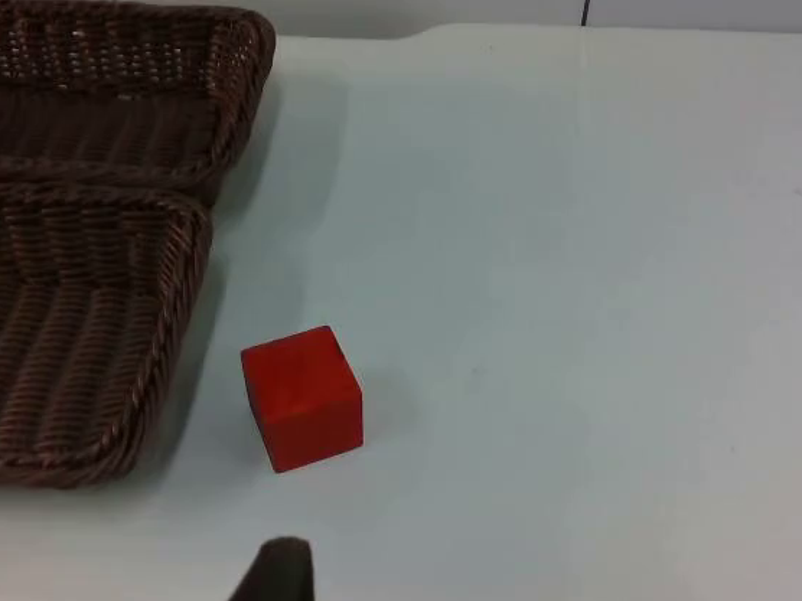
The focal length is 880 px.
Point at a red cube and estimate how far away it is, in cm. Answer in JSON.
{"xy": [303, 389], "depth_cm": 43.1}
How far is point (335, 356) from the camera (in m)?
0.444
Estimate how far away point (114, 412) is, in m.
0.471
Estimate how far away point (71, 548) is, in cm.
43.5
